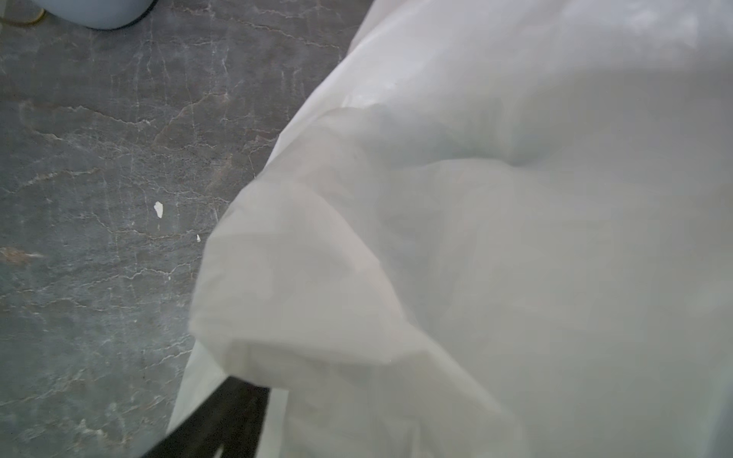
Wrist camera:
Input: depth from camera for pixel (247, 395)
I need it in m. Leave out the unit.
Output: 0.077
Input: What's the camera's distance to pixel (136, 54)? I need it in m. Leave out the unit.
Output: 0.182
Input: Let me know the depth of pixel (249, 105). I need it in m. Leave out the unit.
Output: 0.175
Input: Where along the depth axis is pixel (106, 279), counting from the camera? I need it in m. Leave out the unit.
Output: 0.178
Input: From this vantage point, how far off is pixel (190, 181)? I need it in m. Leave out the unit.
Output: 0.176
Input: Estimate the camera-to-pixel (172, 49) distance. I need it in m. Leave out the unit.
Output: 0.180
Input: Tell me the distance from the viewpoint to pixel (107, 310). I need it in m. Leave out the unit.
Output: 0.178
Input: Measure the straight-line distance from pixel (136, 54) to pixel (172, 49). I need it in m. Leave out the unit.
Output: 0.028
